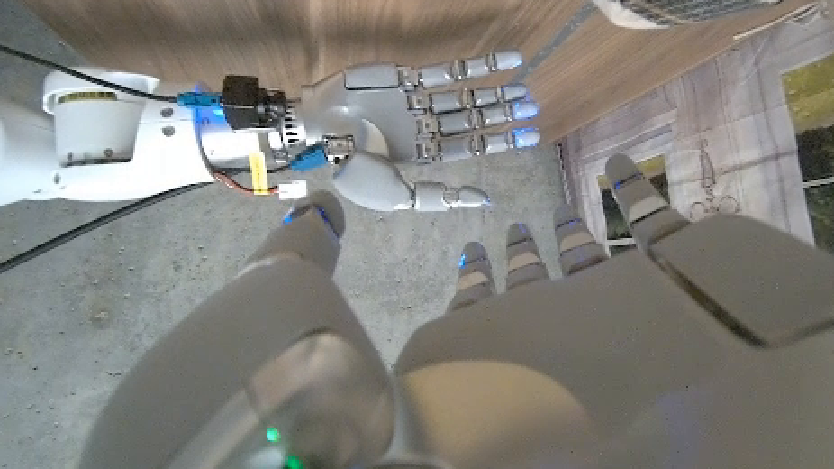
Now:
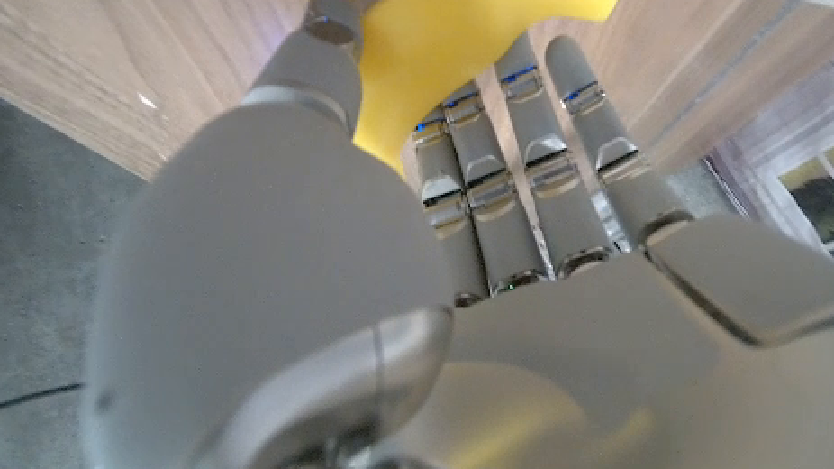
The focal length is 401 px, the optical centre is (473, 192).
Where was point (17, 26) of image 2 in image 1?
out of view
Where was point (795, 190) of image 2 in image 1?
[604, 190]
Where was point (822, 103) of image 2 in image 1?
[640, 125]
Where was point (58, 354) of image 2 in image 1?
out of view
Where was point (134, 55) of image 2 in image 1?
out of view
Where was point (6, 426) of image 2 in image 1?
out of view
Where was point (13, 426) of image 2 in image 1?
out of view
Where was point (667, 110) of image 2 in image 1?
hidden
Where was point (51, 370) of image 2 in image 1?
out of view
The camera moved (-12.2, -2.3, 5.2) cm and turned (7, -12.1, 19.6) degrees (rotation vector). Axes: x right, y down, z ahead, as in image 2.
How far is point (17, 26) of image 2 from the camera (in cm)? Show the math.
Match in image 1: out of view, so can't triangulate
Estimated depth ≈ 12.1 cm
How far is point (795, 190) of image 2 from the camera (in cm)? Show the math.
Match in image 1: (604, 190)
Lens distortion: small
Corrected for the turn = (604, 190) rotated by (-7, 12.1, -19.6) degrees = (704, 177)
Disparity in x = 704 − 795 = -91 px
Pixels from centre = 704 − 473 = 231 px
Depth = (focal length × move right − pixels from centre × move ahead) / disparity = (401 × (-12.2) − 231 × 5.2) / (-91) = (-4892.2 − 1201.2) / (-91) = -6093.4 / (-91) = 67.0 cm
